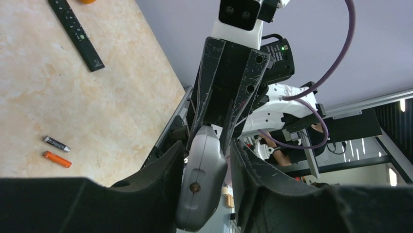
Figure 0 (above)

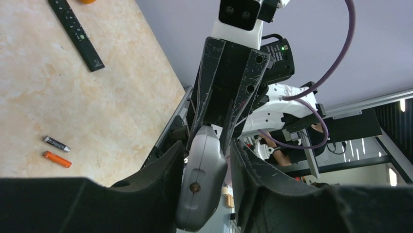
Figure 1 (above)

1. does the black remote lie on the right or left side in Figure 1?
left
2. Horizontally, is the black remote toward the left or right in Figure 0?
left
